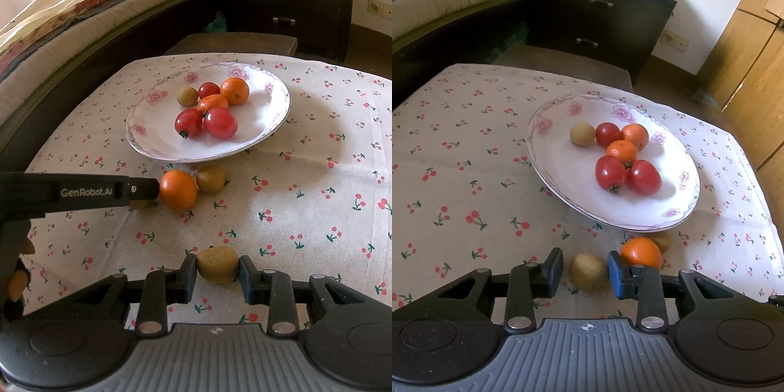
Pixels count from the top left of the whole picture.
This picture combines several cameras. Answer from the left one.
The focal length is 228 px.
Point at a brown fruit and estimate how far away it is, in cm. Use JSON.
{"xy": [217, 265], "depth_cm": 13.3}
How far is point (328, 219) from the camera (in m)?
0.176
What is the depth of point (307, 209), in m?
0.184
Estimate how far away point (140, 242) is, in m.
0.197
